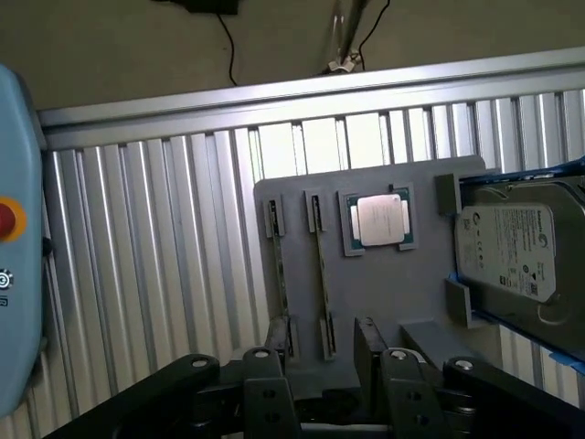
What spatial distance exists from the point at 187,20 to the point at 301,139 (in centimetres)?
108.9

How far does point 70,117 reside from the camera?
32.4 centimetres

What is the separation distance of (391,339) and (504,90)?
0.818 feet

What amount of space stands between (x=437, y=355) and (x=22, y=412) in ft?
1.236

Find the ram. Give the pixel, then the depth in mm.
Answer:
(320, 269), 320 mm

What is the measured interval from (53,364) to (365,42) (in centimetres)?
119.0

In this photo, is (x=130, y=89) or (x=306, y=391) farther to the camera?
(x=130, y=89)

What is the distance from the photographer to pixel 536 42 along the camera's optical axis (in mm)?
1154

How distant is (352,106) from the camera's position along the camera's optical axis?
32.5cm

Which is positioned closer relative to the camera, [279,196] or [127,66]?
[279,196]

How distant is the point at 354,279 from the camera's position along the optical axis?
32.3cm

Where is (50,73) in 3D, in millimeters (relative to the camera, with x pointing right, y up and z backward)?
(-804, 501, -1187)

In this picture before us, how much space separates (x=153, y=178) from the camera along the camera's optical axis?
1.080 ft

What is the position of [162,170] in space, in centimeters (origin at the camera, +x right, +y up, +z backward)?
(-11.8, 4.9, -32.9)

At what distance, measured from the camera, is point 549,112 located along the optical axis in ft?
1.072

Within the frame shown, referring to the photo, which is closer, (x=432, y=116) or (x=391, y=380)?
(x=391, y=380)

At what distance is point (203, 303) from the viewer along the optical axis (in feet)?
1.089

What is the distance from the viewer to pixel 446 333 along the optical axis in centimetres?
29.3
